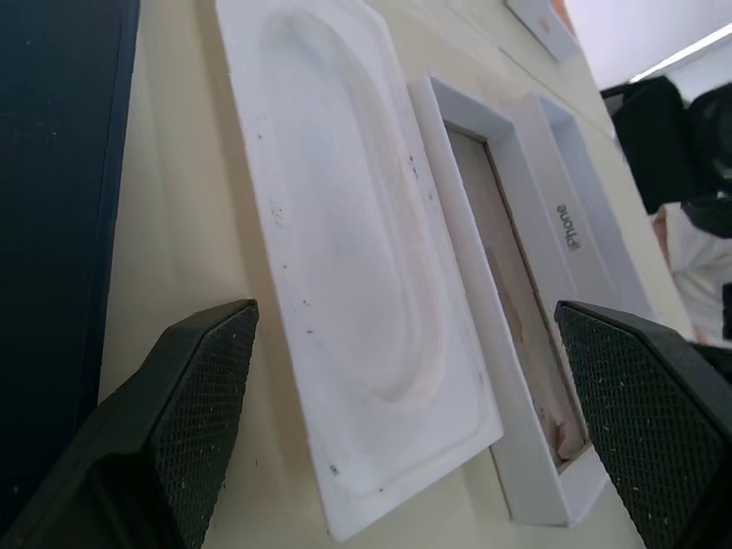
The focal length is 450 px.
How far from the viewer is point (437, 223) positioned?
163mm

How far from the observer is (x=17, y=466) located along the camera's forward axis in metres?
0.064

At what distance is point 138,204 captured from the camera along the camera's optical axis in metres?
0.095

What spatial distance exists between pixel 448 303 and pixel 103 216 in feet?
0.349

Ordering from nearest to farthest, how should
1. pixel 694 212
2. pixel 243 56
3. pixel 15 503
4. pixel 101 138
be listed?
pixel 15 503 < pixel 101 138 < pixel 243 56 < pixel 694 212

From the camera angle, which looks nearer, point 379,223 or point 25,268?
point 25,268

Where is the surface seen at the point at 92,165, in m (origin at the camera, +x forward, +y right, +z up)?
(0.084, -0.052, 0.021)

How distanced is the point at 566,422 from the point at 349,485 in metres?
0.148

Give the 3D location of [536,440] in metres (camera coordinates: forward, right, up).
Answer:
(0.157, 0.059, -0.057)

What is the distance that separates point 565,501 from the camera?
0.156 metres

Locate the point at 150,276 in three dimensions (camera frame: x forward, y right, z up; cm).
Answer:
(9.1, -4.4, 0.0)

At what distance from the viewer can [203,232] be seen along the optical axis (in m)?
0.104

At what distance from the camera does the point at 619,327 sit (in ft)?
0.260

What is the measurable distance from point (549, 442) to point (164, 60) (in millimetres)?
196

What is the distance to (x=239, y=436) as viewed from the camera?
9.3cm

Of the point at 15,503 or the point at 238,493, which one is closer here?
the point at 15,503

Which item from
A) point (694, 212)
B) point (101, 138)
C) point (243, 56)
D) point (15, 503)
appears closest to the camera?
point (15, 503)

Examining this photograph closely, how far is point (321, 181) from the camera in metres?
0.137

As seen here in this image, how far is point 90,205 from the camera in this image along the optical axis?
82mm

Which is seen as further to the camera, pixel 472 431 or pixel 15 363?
pixel 472 431

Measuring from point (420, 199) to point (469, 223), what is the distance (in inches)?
0.91

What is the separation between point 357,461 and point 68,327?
65mm

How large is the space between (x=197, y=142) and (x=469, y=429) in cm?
11.4
